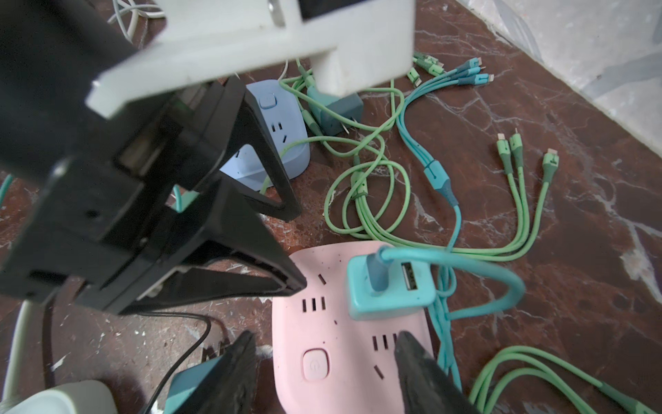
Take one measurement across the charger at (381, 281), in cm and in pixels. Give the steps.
Real size ≈ 4.1 cm
Edges: (346, 287), (431, 275)
Size in the image = sqrt((431 - 346)^2 + (287 - 275)^2) = 86 px
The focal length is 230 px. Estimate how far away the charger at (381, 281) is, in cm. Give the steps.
Distance from the camera = focal length * real size / size in the image = 230 * 4.1 / 86 = 11.0 cm
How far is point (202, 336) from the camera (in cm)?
17.7
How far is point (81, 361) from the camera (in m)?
0.176
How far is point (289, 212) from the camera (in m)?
0.162
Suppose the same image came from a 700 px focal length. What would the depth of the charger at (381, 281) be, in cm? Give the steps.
Distance from the camera = focal length * real size / size in the image = 700 * 4.1 / 86 = 33.4 cm
